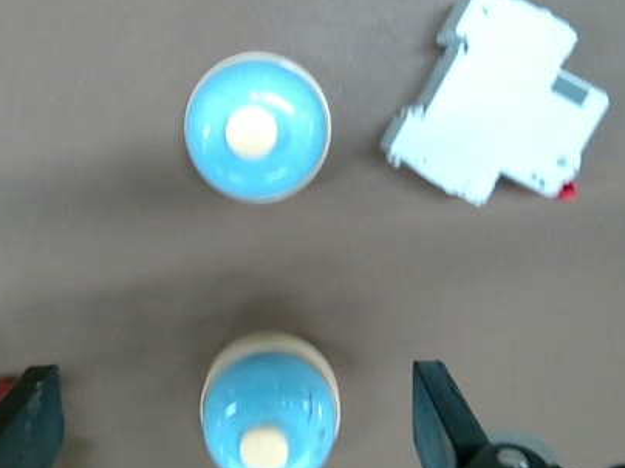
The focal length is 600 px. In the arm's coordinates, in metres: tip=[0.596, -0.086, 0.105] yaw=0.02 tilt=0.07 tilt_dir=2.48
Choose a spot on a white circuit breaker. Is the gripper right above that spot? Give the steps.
White circuit breaker: pixel (498, 116)
Going straight down, the gripper lands at: (263, 269)
Gap right in the picture ≈ 0.094 m
Gap up in the picture ≈ 0.069 m
Picture right, in the arm's axes = (cos(yaw), sin(yaw)) = (cos(0.02), sin(0.02)) = (1.000, 0.020)
Picture up, in the arm's axes = (-sin(yaw), cos(yaw)) = (-0.020, 1.000)
Move = gap right × picture right + gap up × picture up = 0.094 × (1.000, 0.020) + 0.069 × (-0.020, 1.000) = (0.093, 0.071) m
Goal = tip + move = (0.596, -0.086) + (0.093, 0.071) = (0.689, -0.015) m
Length of the move = √(0.093² + 0.071²) = 0.117 m
Lined up (within 0.02 m)? 0.117 ≥ 0.02, so no
